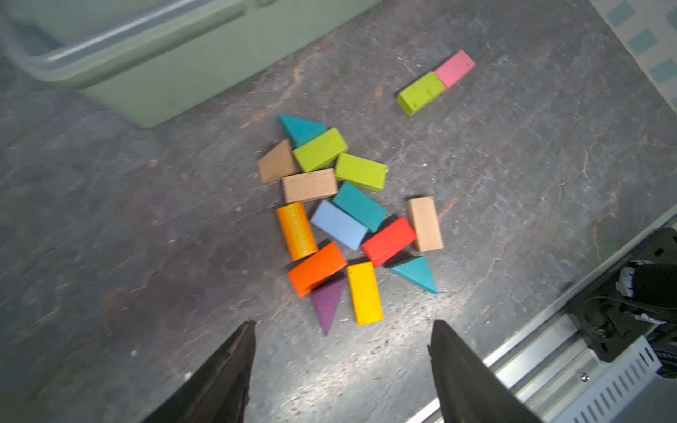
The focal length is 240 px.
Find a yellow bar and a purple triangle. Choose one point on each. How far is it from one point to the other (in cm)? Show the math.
Yellow bar: pixel (364, 293), depth ≈ 25.6 cm
Purple triangle: pixel (328, 303), depth ≈ 23.8 cm
Difference across the image ≈ 3.8 cm
Depth difference = 25.6 - 23.8 = 1.8 cm
Total distance = sqrt(difference across the image^2 + depth difference^2) = sqrt(3.8^2 + 1.8^2) = 4.2 cm
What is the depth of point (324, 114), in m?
0.311
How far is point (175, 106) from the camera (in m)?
0.268
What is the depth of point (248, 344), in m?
0.090
